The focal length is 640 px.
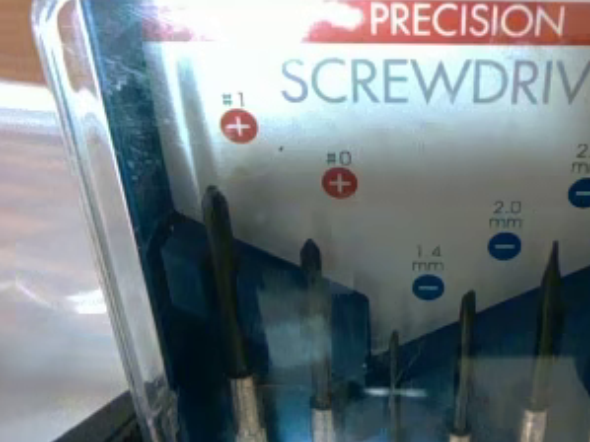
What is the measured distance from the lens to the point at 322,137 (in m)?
0.065

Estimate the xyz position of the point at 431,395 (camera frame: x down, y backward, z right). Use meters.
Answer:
(0.021, -0.076, 0.016)

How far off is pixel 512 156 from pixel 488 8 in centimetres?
1.5

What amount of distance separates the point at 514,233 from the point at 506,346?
1.4cm

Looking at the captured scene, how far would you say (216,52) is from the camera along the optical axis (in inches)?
2.45

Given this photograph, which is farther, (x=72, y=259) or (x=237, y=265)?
(x=72, y=259)

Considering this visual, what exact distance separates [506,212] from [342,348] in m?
0.025

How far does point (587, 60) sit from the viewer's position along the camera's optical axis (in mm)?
56

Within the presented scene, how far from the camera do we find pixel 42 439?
35.0 centimetres

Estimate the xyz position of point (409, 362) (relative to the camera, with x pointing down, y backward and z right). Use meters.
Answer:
(0.016, -0.075, 0.013)

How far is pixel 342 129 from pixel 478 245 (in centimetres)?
1.9

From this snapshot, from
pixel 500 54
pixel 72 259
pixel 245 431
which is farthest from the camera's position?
pixel 72 259

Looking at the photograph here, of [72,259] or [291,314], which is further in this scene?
[72,259]

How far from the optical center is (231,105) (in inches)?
2.54

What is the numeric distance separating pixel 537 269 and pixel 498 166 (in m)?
0.013

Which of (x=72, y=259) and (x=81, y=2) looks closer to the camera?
(x=81, y=2)

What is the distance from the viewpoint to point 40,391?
35.0 centimetres

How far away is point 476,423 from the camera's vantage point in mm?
77

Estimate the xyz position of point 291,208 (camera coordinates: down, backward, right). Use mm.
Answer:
(-1, -69, 0)

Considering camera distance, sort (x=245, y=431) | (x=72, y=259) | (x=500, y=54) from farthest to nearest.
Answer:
(x=72, y=259) > (x=245, y=431) > (x=500, y=54)

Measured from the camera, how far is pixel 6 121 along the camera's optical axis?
0.347 m

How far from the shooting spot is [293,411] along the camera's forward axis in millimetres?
79
